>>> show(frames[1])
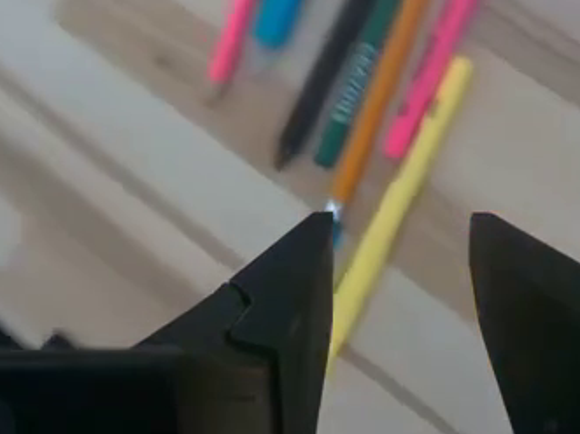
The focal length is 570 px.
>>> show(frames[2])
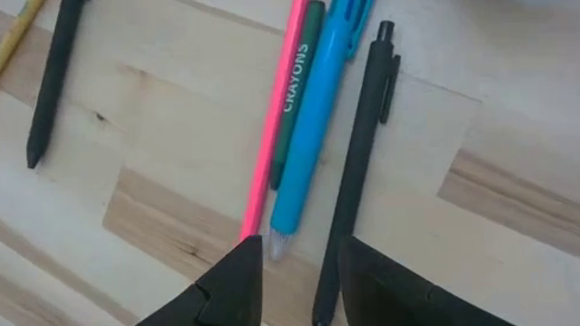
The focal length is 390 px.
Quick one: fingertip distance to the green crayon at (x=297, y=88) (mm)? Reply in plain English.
Something like 91 millimetres.
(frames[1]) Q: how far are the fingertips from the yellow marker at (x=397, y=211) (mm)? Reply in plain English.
The yellow marker at (x=397, y=211) is 112 millimetres away.
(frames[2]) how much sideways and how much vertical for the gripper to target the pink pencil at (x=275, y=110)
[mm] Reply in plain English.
Adjust 5 millimetres left and 25 millimetres up.
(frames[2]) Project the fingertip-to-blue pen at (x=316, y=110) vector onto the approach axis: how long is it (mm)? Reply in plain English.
Something like 74 millimetres.
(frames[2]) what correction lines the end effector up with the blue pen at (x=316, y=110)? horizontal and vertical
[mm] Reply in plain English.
12 millimetres right and 27 millimetres up, then it's aligned.
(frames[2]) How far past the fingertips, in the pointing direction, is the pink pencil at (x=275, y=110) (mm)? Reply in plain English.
85 millimetres.
